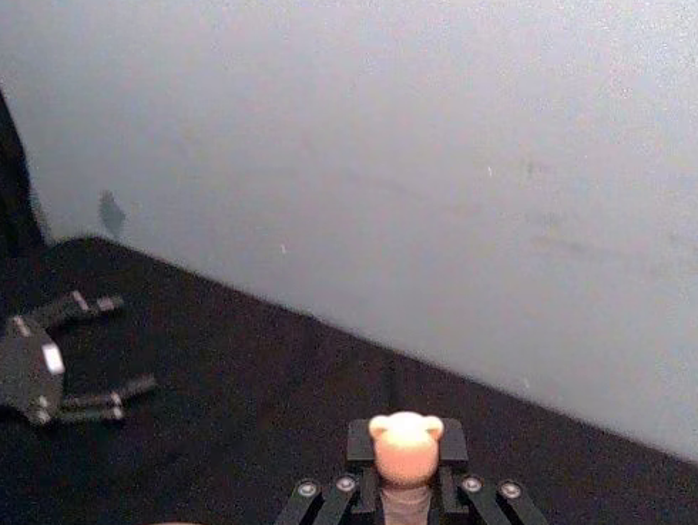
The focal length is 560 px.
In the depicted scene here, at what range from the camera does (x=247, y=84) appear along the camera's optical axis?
0.562m

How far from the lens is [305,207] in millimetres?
586

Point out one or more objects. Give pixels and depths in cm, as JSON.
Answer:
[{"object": "bear-head knob", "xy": [405, 444], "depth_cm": 14.4}]

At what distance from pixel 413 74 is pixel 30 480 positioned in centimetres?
45.1

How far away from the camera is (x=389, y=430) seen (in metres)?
0.147

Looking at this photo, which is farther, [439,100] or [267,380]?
[267,380]

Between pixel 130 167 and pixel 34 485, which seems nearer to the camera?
pixel 34 485

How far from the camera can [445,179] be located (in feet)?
1.550

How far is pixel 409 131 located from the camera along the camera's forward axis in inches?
18.63

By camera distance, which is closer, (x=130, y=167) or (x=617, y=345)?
(x=617, y=345)

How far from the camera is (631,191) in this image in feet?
1.262

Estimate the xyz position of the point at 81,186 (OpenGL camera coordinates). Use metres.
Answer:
(-0.392, 0.112, -0.842)

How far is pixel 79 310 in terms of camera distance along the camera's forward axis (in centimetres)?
41.5

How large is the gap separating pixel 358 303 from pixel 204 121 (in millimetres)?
261

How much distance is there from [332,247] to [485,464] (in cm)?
26.0

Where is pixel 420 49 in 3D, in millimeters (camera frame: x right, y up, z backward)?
(56, 167, -435)

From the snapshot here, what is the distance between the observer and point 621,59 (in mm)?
354

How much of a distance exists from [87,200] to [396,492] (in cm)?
82.1
